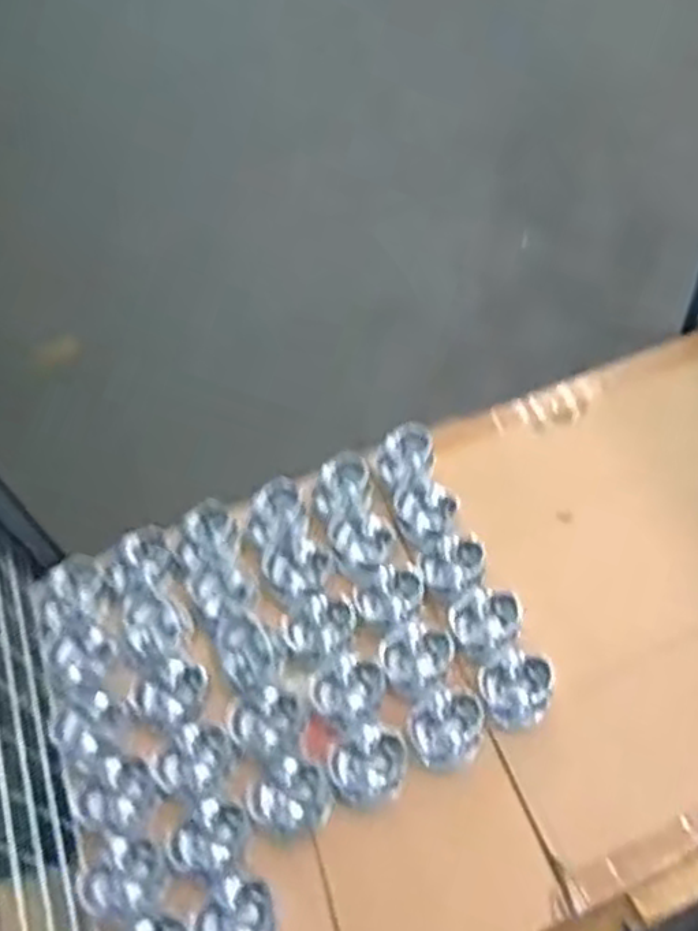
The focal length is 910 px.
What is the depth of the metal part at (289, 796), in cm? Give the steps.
Endpoints: (246, 800), (333, 800)
Actual size ≈ 9.3 cm
Size in pixels = 333 - 246 = 87 px
Distance = focal length · actual size / size in pixels = 910 · 9.3 / 87 = 97.3 cm
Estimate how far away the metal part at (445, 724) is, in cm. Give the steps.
Endpoints: (445, 689), (445, 771)
Actual size ≈ 9.2 cm
Size in pixels = 771 - 689 = 82 px
Distance = focal length · actual size / size in pixels = 910 · 9.2 / 82 = 102.1 cm
